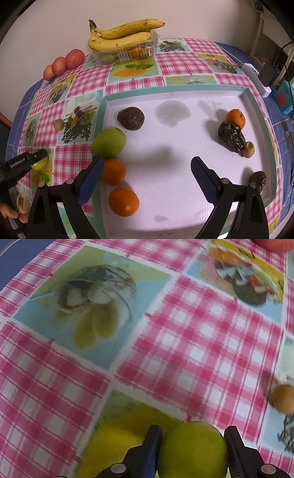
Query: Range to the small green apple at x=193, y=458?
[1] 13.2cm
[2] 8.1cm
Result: 2
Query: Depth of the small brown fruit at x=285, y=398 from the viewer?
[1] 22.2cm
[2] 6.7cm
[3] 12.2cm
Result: 3
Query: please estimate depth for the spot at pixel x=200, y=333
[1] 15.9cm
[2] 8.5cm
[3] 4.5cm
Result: 1
